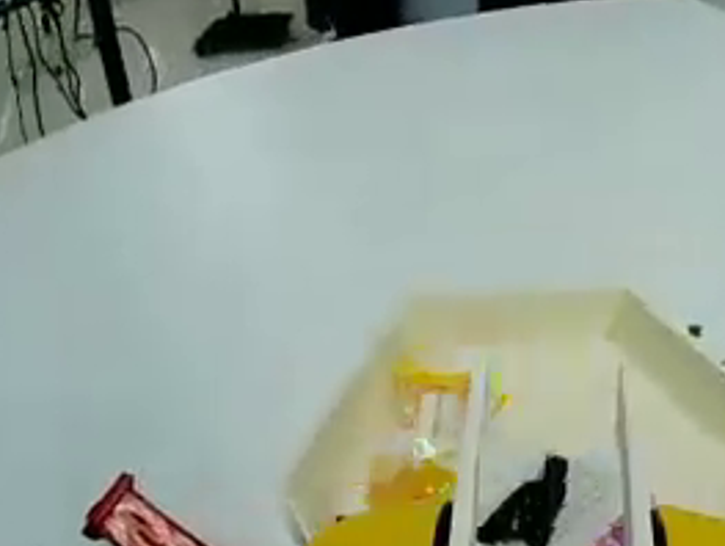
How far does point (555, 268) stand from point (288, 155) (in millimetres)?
238

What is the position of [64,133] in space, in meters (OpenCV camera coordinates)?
(-0.329, -0.137, 0.556)

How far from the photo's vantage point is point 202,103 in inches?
22.12

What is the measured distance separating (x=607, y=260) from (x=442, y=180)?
0.139m

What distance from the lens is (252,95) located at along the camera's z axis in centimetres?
56.1

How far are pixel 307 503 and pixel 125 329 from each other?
0.184 metres

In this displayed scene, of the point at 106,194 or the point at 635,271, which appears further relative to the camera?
the point at 106,194

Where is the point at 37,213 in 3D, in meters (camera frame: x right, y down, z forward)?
(-0.293, -0.046, 0.455)

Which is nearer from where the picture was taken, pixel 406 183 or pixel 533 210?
pixel 533 210

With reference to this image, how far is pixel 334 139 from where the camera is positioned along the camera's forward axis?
0.482m

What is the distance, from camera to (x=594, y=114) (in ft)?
1.596

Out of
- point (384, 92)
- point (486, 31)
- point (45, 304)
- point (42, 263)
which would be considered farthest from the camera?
point (486, 31)

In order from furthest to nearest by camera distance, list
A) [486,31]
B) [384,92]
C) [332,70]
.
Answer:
[486,31] > [332,70] > [384,92]

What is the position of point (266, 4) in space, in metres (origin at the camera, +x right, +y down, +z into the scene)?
(-0.621, -1.473, 3.030)

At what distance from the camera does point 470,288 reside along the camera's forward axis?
34.5cm

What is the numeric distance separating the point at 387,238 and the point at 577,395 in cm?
16.7

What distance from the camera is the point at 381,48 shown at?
24.52 inches

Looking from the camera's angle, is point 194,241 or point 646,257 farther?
point 194,241

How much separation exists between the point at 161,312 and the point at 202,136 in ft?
0.699

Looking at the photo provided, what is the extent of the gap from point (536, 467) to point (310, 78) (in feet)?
1.490

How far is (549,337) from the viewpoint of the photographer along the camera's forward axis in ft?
0.964

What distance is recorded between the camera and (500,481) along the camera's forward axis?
9.78 inches

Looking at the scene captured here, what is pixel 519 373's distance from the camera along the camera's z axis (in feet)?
0.943
